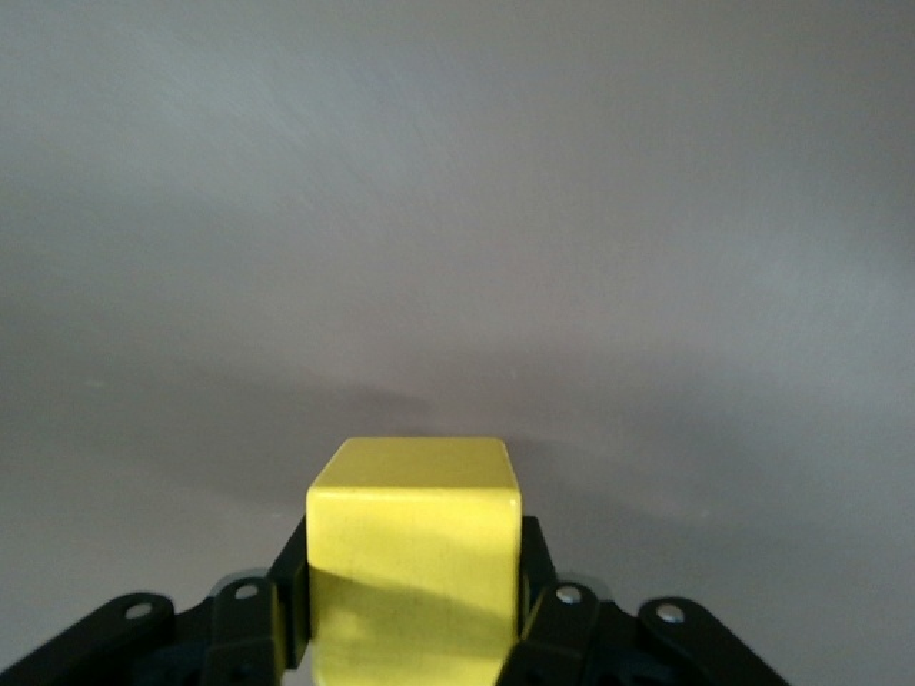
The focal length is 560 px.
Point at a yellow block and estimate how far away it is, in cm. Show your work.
Position in the image: (411, 518)
Edge pixels: (309, 561), (518, 561)
Apparent size = 518 - 309 = 209 px
Real size ≈ 5.0 cm
Distance from the camera = focal length * real size / apparent size = 560 * 5.0 / 209 = 13.4 cm
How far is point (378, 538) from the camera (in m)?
0.131
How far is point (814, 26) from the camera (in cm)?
19.3
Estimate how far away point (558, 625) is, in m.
0.105
